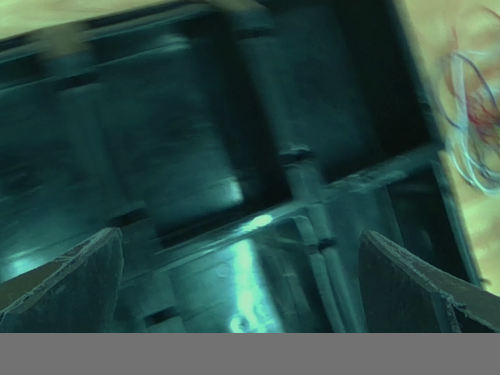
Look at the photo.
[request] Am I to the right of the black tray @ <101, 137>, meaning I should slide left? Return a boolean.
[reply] True
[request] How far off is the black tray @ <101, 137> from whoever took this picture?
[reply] 28.0 centimeters.
